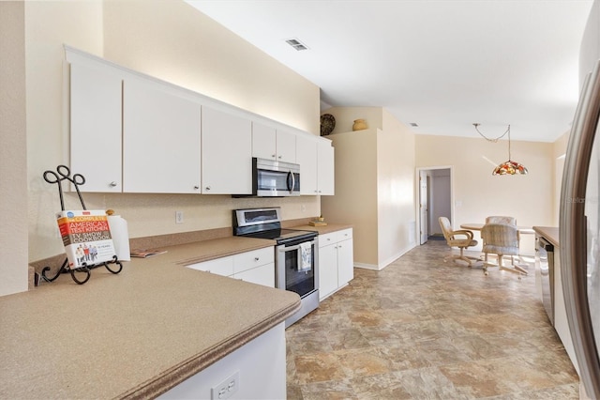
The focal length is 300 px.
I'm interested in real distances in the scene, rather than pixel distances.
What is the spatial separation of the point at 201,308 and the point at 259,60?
123 inches

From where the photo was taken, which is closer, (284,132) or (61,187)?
(61,187)

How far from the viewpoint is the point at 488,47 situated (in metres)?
3.03

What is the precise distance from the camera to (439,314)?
10.5 feet

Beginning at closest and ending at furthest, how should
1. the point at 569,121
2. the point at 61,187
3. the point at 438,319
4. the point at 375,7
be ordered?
1. the point at 61,187
2. the point at 375,7
3. the point at 438,319
4. the point at 569,121

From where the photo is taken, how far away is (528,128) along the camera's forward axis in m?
5.79

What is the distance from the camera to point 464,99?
4539 millimetres

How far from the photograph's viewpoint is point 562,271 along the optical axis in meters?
0.70

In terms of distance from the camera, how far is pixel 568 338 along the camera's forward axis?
2.22 m

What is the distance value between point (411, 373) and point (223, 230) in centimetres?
197

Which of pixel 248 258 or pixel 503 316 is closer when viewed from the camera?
pixel 248 258

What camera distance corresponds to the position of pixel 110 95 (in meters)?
1.81

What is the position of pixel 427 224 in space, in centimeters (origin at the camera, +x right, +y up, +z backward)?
(392, -76, -909)

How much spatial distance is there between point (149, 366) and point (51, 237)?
1284 millimetres

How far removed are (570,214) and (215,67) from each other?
2.95 m

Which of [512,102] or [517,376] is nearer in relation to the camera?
[517,376]

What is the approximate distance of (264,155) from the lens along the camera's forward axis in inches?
122

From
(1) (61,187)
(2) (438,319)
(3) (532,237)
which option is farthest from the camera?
(3) (532,237)

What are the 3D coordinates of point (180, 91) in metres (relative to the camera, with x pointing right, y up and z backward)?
(-0.92, 0.83, -2.27)

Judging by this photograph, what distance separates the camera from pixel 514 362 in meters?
2.27

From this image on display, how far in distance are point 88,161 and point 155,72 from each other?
999mm

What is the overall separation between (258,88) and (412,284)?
133 inches

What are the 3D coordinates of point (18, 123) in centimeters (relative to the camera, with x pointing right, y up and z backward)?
(-110, 30, -116)
